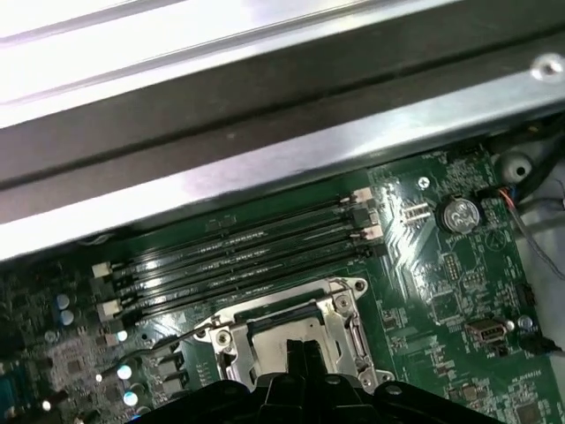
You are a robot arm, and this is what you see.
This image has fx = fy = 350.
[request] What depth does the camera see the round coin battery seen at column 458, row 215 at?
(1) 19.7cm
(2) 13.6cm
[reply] (1) 19.7cm
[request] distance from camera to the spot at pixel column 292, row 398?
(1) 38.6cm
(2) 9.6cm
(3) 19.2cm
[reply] (2) 9.6cm
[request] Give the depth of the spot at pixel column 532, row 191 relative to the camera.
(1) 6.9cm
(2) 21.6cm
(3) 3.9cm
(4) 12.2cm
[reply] (2) 21.6cm
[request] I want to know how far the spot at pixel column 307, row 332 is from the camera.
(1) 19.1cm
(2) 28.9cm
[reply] (1) 19.1cm
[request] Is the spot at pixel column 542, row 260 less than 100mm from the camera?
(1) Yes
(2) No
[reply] (2) No
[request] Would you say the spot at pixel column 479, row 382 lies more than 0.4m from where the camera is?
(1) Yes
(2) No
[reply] (2) No
